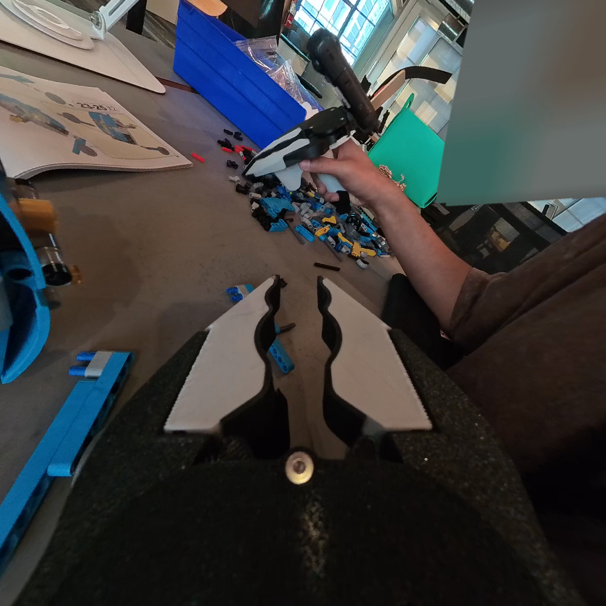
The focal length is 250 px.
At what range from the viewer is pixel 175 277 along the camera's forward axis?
19.9 centimetres

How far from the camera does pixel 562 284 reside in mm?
292

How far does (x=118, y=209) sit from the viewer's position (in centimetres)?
20.9

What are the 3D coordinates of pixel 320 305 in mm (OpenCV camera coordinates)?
(9, 1, 133)

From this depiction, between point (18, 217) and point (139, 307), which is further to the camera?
point (139, 307)

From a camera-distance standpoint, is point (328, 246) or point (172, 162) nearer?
point (172, 162)

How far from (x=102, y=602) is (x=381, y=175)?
1.437 feet

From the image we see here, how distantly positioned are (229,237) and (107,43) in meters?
0.404

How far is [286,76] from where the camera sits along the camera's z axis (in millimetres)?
491

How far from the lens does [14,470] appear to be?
0.330ft

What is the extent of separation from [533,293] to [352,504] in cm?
39.4

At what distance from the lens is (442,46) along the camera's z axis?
4969mm

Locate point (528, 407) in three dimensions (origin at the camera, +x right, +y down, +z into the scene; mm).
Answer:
(213, 99, 241)

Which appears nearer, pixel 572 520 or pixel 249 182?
pixel 572 520

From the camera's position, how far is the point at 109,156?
23.1 cm

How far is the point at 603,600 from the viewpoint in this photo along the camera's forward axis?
0.164 meters

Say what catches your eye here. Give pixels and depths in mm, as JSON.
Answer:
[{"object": "long blue beam assembly", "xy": [72, 423], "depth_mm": 109}, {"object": "blue bin", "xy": [229, 75], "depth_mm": 442}, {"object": "short blue beam", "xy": [282, 356], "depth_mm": 201}, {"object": "open instruction booklet", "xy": [75, 131], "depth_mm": 223}, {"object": "dark pin", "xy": [288, 327], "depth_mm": 230}]

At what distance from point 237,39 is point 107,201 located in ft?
1.952
